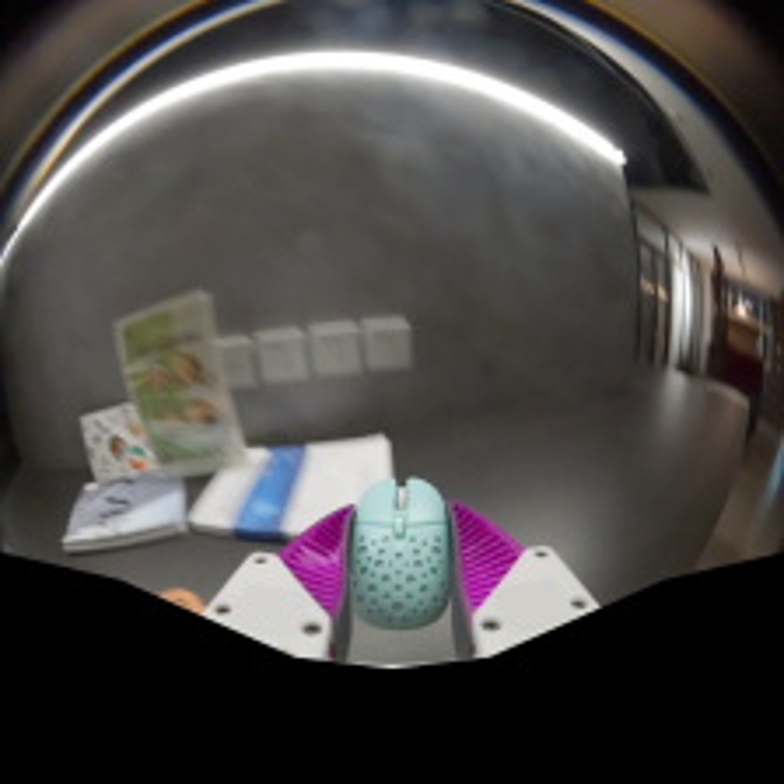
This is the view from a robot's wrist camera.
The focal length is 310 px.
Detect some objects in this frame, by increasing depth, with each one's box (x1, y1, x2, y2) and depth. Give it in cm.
1. orange round object: [161, 588, 203, 612]; 22.9 cm
2. white blue tissue pack: [189, 434, 396, 542]; 43.1 cm
3. white wall socket: [217, 336, 259, 388]; 52.9 cm
4. white wall socket: [256, 326, 312, 385]; 55.6 cm
5. white wall socket: [308, 322, 364, 378]; 58.9 cm
6. white wall socket: [360, 315, 413, 371]; 61.2 cm

